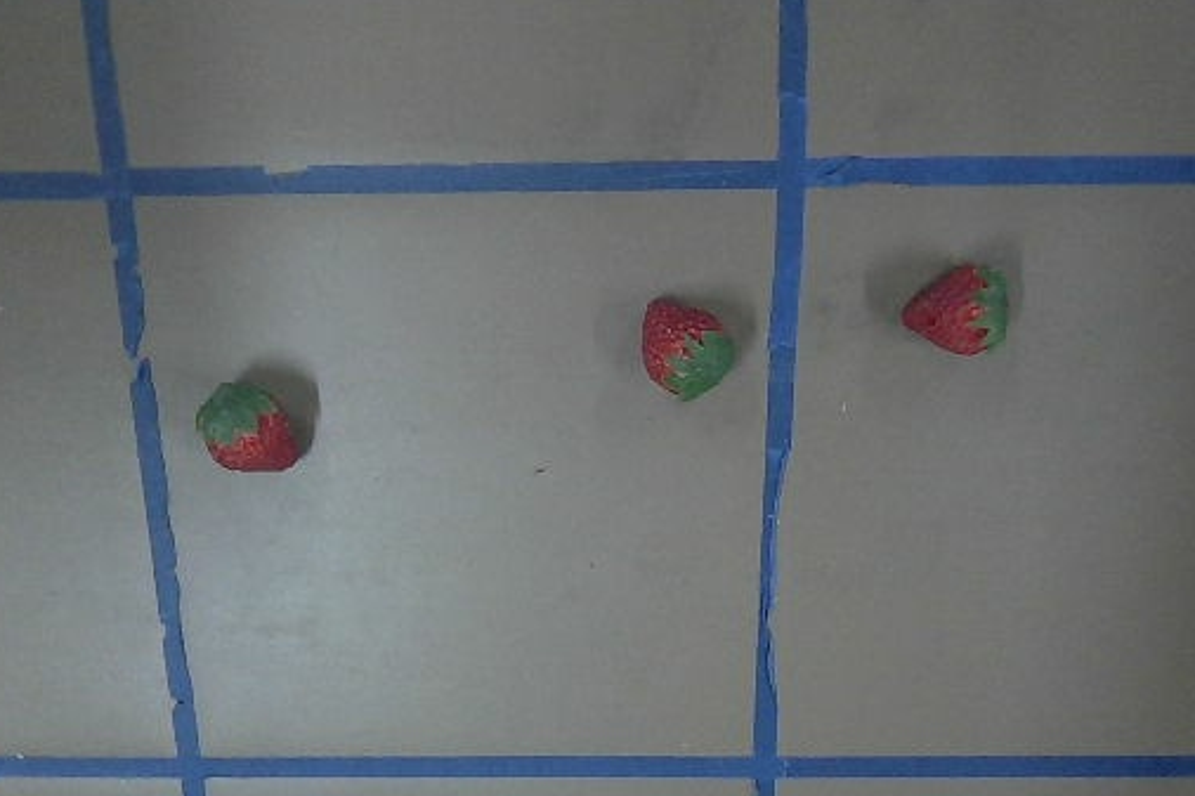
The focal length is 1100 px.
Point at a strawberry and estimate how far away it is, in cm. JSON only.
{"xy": [957, 310], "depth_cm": 38.2}
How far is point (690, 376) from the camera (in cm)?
38.8
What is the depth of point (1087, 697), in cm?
45.5
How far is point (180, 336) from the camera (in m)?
0.415
